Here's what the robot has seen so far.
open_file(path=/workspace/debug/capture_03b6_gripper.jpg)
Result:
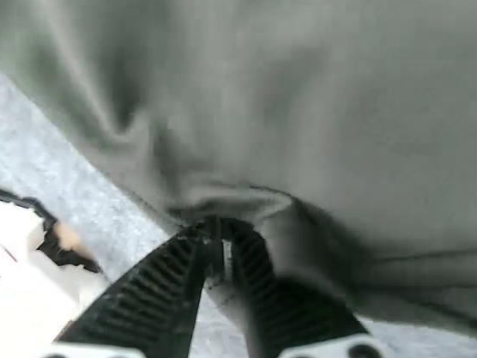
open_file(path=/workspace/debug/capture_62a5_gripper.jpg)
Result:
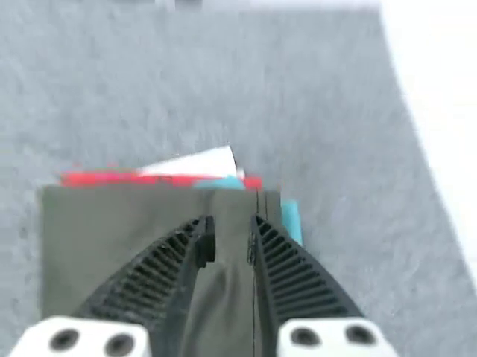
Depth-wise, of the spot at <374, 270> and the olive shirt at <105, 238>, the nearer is the olive shirt at <105, 238>.
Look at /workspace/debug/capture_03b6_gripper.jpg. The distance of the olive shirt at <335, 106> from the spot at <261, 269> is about 5 cm.
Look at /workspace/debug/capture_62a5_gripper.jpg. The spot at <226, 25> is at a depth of 39 cm.
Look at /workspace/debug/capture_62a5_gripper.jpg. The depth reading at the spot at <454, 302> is 34 cm.
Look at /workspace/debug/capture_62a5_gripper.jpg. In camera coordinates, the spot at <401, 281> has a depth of 34 cm.
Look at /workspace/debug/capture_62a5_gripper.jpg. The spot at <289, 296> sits 9 cm from the camera.
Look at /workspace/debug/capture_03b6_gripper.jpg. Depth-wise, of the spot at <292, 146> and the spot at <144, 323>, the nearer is the spot at <144, 323>.
